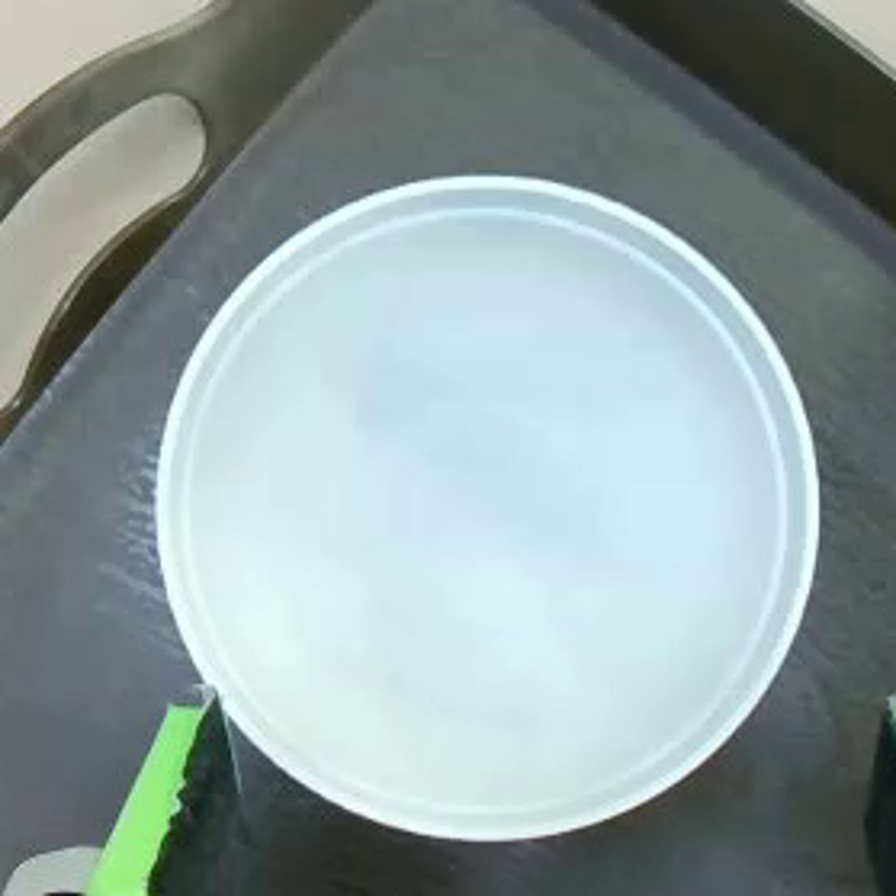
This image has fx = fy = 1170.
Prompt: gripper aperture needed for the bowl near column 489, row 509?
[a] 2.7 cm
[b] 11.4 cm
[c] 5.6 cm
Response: [b]

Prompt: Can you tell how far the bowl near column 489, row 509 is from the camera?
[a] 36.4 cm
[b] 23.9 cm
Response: [b]

